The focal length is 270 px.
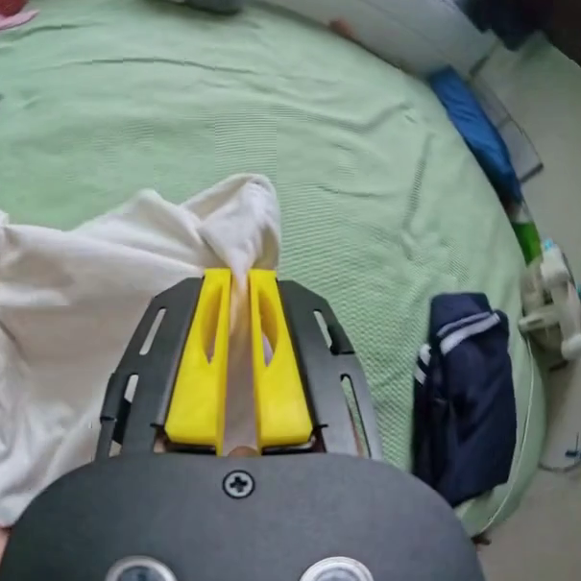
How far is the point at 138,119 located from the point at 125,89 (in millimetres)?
100

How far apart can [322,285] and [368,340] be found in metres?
0.085

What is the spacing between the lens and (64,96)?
263mm

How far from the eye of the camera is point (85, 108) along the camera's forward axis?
27.2cm

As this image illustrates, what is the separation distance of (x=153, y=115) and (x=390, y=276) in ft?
1.372

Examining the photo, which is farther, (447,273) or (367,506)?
(447,273)

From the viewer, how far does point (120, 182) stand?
0.872 feet

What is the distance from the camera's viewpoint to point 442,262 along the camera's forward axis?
0.439 m

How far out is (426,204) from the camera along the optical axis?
48.6cm

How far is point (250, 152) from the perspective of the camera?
0.351m

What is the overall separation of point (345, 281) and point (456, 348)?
6.80 inches

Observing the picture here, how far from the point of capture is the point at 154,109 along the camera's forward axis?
0.317 m

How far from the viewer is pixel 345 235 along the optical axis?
13.89 inches

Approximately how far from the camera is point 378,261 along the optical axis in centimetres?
36.2

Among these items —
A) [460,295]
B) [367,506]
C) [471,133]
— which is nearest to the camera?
[367,506]

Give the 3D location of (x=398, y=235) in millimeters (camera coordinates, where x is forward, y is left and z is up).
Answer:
(401, -169, 83)

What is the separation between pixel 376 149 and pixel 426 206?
0.149m

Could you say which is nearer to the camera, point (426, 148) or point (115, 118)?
point (115, 118)

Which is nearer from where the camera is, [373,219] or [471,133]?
[373,219]

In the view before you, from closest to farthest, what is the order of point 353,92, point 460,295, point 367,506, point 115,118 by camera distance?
point 367,506
point 115,118
point 460,295
point 353,92

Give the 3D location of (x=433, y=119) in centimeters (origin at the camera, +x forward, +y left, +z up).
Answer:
(73.3, -50.2, 55.5)

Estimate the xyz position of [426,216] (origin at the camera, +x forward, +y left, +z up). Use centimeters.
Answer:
(47.0, -26.2, 13.5)

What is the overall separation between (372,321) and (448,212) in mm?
366
